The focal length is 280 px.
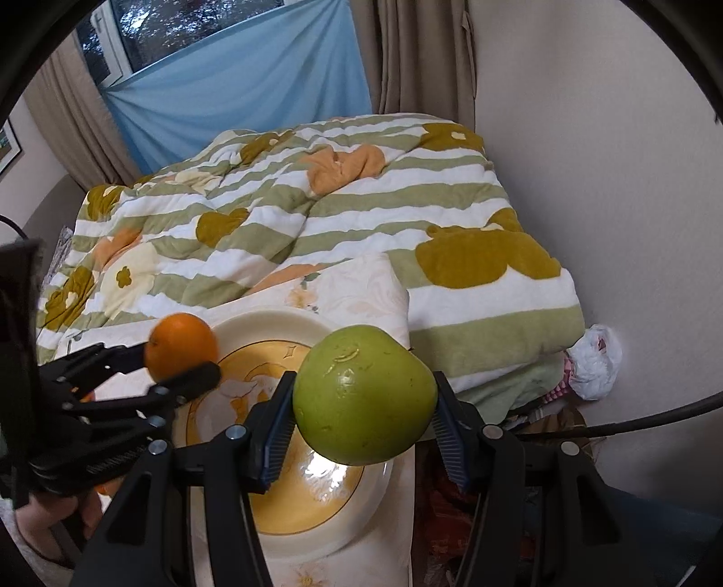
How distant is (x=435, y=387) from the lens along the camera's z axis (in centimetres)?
9.8

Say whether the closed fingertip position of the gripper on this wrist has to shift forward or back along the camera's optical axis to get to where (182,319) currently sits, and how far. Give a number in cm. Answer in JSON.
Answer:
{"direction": "forward", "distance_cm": 2.9}

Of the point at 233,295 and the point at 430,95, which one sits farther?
the point at 430,95

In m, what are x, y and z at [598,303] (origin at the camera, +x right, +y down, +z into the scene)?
(0.530, -0.012, 0.457)

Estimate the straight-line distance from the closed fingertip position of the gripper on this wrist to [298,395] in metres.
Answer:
0.04

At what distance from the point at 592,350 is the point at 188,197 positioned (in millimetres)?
1154

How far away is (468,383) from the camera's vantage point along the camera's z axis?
362 mm

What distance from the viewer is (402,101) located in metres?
0.93

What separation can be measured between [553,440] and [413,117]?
3.628 ft

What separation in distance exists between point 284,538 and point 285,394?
139 millimetres

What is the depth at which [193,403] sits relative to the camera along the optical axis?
0.21m

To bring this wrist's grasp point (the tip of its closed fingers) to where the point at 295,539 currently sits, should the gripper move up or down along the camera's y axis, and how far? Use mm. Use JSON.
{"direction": "down", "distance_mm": 123}

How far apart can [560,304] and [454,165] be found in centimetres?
47.4

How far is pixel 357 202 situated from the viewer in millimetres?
621

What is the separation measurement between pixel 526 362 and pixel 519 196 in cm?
65.2

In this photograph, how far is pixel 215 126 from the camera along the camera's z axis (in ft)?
3.39

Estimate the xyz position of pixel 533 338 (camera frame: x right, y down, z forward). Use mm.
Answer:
(232, 41, 323)

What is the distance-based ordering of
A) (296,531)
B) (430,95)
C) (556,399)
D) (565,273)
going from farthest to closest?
(430,95), (556,399), (565,273), (296,531)

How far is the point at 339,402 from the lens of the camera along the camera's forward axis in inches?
3.43

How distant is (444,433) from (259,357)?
181 millimetres

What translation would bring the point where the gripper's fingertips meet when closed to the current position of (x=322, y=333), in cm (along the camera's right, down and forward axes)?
(-3.0, -1.8, 7.3)

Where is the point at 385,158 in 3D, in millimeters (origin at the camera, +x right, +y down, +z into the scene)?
(61, -406, 670)

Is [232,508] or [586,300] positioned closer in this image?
[232,508]

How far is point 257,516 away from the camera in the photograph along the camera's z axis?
0.511ft

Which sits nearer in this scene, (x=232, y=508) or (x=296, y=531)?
(x=232, y=508)

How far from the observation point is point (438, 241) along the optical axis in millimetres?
426

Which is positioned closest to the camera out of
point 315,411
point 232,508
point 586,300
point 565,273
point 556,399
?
point 232,508
